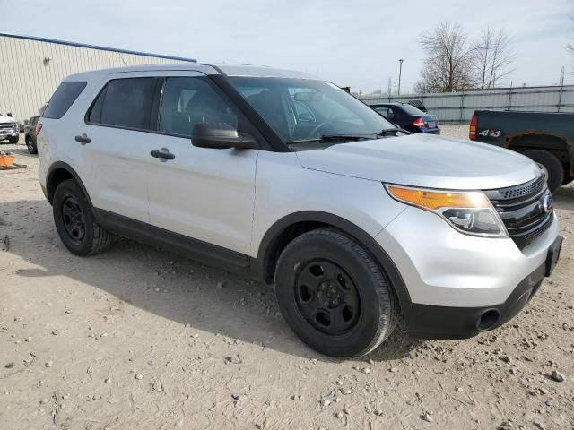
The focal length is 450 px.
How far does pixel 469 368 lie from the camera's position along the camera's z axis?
2795 mm

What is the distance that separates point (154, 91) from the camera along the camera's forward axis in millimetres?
3783

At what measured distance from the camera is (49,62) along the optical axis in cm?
2394

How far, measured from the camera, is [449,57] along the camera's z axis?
44.3m

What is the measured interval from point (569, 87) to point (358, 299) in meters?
31.5

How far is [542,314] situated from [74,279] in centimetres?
395

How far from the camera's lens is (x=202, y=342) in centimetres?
312

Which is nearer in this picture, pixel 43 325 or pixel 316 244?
pixel 316 244

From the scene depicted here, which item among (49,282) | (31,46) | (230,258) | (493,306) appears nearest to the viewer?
(493,306)

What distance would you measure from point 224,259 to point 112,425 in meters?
1.31

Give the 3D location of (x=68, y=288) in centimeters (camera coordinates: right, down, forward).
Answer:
(-191, 65, 397)

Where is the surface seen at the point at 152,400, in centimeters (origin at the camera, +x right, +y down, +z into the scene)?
(-75, 103, 252)

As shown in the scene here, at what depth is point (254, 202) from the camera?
3.01 meters

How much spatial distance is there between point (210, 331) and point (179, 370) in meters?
0.50

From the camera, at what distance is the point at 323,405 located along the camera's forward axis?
8.15ft

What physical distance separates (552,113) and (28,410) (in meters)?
7.71

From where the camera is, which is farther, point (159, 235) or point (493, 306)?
point (159, 235)

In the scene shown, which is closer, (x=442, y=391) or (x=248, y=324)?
(x=442, y=391)

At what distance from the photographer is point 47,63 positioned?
78.3 feet

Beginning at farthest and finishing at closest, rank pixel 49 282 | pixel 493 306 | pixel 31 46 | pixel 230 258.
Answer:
1. pixel 31 46
2. pixel 49 282
3. pixel 230 258
4. pixel 493 306

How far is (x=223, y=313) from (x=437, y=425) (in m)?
1.78

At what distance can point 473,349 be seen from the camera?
2986mm

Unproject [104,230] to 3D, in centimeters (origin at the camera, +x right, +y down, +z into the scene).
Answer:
(-185, 16, 459)
